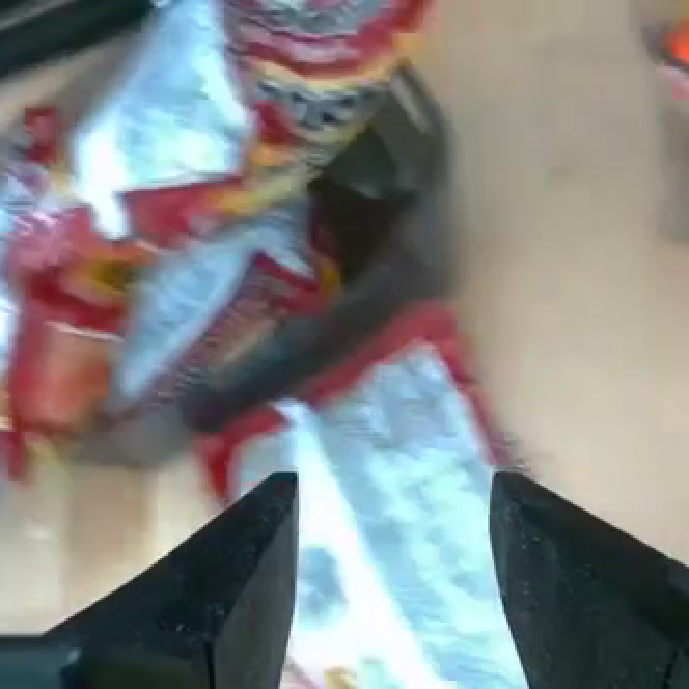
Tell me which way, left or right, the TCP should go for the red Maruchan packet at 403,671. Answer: right
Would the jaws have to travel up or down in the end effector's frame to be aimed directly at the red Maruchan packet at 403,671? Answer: down
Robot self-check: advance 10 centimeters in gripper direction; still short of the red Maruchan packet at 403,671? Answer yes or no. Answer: no
